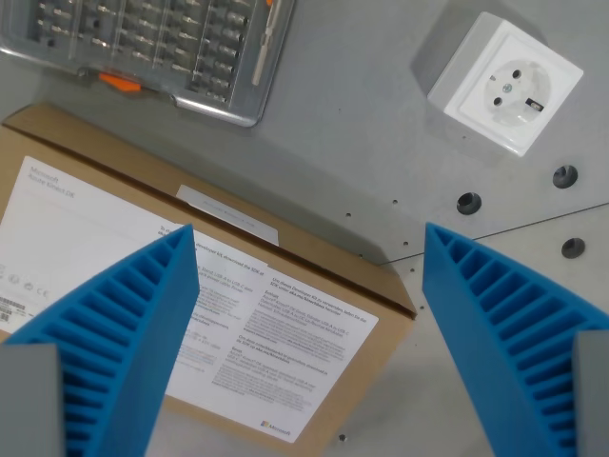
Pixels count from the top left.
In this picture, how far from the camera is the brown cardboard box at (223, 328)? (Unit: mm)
406 mm.
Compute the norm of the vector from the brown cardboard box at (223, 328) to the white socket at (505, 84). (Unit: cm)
24.7 cm.
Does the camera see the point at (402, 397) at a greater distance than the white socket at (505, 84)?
Yes.
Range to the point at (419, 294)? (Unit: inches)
18.4 in.
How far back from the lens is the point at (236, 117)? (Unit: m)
0.385 m.
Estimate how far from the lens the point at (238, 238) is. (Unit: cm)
37.6 cm.
